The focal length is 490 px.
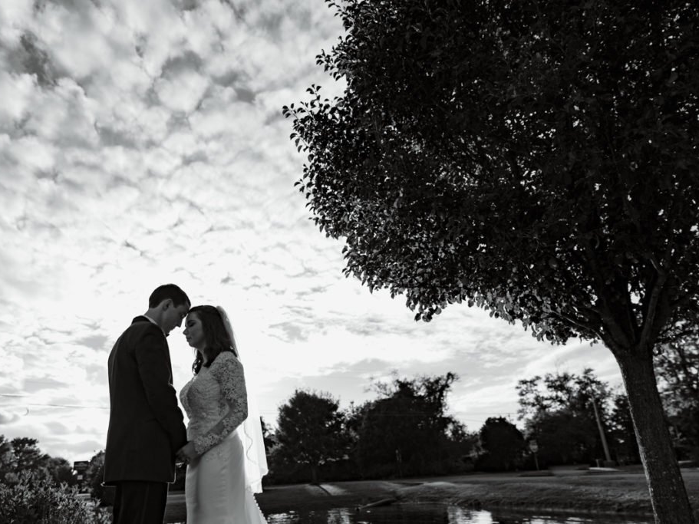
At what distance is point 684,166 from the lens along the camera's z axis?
20.1 feet

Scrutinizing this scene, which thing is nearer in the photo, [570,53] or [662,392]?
[570,53]

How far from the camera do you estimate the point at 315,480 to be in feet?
200

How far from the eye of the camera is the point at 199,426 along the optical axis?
5.03 meters

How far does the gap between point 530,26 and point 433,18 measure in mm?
1618

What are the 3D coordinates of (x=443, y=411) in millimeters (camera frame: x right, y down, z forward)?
(14871, 23770, 77701)

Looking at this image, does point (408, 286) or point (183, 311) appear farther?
point (408, 286)

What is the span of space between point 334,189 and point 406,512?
752 inches

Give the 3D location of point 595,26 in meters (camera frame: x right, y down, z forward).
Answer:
(3.59, -3.45, 7.18)

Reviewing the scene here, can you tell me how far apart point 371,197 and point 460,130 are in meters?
2.06

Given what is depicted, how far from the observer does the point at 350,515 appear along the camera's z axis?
23.6 meters

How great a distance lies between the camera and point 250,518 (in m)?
5.07

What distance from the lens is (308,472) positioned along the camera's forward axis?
6268 centimetres

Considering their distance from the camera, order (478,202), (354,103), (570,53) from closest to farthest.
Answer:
1. (570,53)
2. (478,202)
3. (354,103)

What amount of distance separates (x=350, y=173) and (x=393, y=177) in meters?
1.07

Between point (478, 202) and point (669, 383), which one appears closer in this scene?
point (478, 202)

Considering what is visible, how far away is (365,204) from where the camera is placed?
9894mm

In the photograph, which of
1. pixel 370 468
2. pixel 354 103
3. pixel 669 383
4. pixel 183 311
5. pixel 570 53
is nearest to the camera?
pixel 183 311

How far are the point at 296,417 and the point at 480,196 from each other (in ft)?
196

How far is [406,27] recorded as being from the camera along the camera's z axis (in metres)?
8.84

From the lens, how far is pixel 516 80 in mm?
7091

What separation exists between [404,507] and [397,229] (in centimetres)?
2164

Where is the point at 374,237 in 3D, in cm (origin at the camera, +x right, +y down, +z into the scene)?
(52, -51, 1003)
